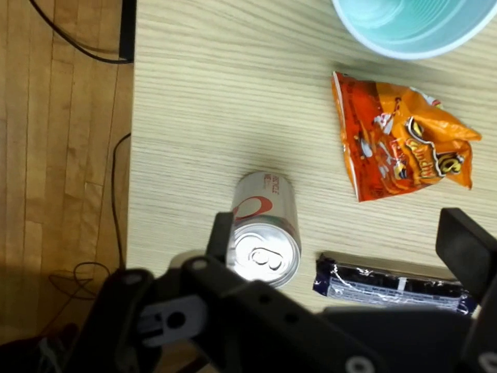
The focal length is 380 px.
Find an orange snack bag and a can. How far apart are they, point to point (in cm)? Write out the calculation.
Orange snack bag: pixel (405, 139), depth ≈ 27.2 cm
Can: pixel (265, 250), depth ≈ 25.7 cm
Offset across the image ≈ 12.7 cm
Depth offset = 27.2 - 25.7 = 1.5 cm
Distance = sqrt(offset across the image^2 + depth offset^2) = sqrt(12.7^2 + 1.5^2) = 12.8 cm
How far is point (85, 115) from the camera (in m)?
1.080
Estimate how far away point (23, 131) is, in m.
1.103
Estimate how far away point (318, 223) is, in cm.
36.5
